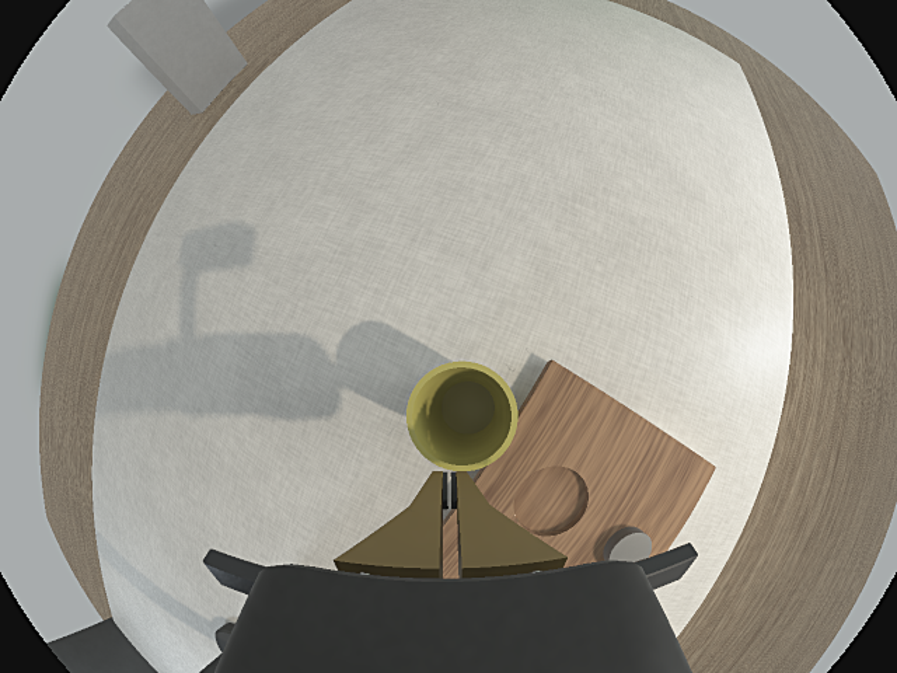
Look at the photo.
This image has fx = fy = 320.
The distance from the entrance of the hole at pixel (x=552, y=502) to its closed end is 0.3 in.
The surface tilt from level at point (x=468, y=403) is 0 deg.
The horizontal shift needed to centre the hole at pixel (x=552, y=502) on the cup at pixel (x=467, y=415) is 3.4 in.
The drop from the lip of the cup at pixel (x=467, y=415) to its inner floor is 2.9 in.
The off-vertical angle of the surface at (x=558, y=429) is 90 deg.
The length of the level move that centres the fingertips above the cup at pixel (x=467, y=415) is 0.8 in.
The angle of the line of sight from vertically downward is 11 deg.
